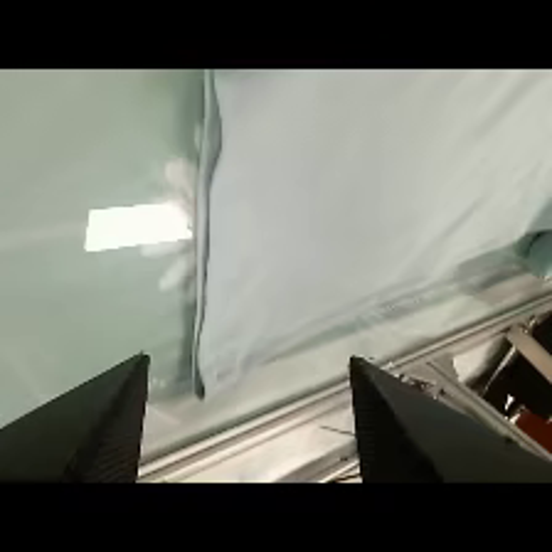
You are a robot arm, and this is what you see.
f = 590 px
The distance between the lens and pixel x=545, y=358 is 67.3 centimetres.
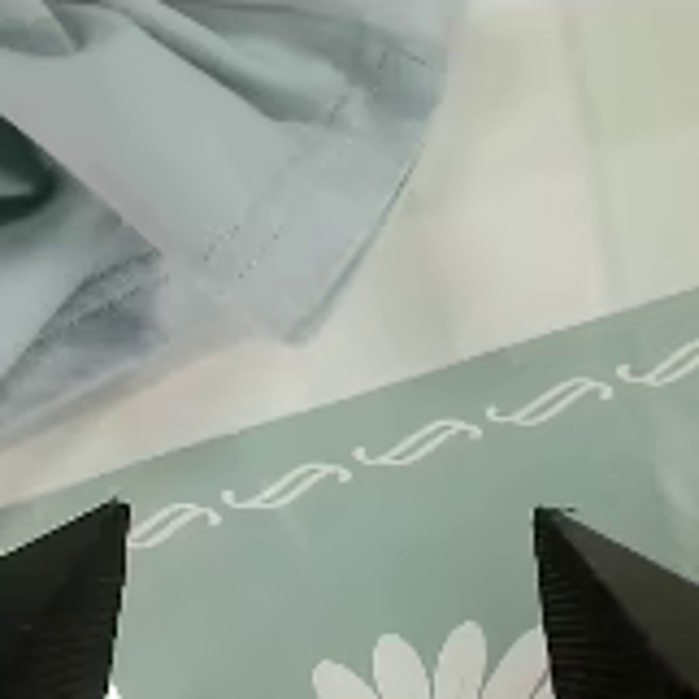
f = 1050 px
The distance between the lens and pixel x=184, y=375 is 25.0 centimetres.
